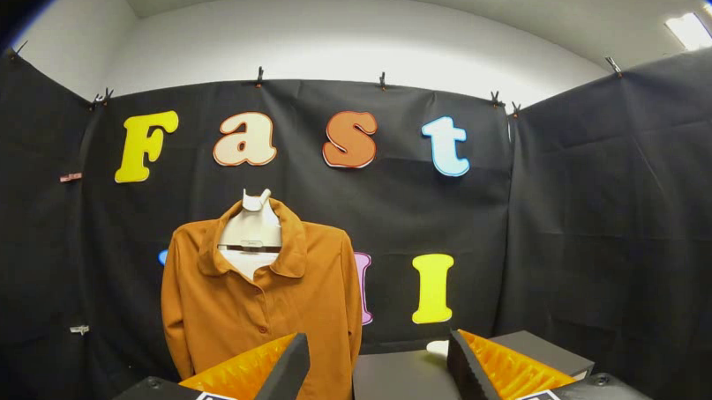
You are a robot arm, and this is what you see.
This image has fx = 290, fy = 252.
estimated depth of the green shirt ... Not found
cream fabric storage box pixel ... No cream fabric storage box visible
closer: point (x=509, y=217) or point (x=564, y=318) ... Point (x=564, y=318)
